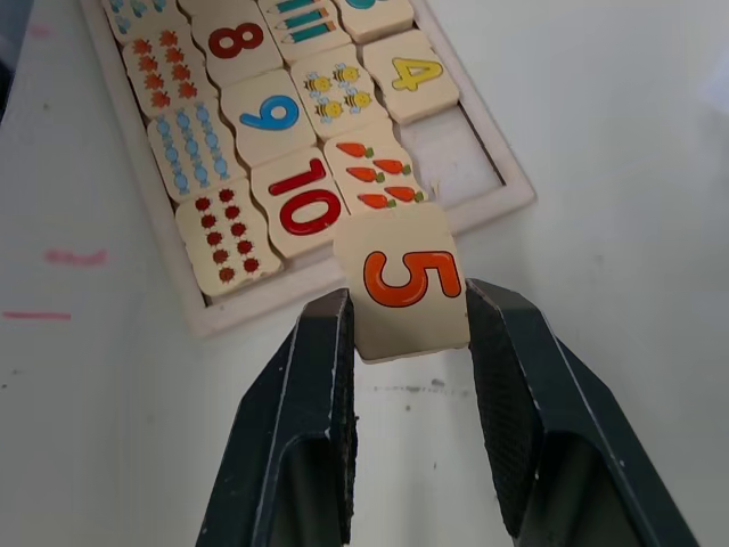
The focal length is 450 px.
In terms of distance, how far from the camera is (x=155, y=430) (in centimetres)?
14.1

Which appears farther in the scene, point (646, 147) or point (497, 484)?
point (646, 147)

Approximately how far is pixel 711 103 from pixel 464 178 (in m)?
0.104

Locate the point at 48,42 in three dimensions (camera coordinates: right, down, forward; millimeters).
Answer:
(-127, -93, 177)

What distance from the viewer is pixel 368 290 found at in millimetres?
99

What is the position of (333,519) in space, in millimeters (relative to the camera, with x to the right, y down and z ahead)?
(-5, 37, 67)

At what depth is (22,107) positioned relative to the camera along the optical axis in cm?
17.0

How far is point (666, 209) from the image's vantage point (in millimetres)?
161

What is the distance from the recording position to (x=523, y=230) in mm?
159

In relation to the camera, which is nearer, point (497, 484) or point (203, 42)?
point (497, 484)

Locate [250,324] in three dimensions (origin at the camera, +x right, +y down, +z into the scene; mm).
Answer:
(-38, 17, 149)

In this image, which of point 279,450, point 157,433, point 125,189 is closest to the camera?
point 279,450

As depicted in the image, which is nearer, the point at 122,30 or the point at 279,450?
the point at 279,450

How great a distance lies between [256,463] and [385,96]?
0.143 meters

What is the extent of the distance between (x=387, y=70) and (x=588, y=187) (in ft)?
0.285

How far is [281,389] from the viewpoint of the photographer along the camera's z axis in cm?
6.8

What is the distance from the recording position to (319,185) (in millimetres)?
157

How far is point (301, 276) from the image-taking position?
0.152m

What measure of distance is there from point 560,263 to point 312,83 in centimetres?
11.2

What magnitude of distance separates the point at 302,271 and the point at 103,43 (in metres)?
0.124

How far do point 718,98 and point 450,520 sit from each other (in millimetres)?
186

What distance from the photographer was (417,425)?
0.143 meters

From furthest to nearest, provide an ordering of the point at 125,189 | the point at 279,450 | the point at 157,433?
1. the point at 125,189
2. the point at 157,433
3. the point at 279,450
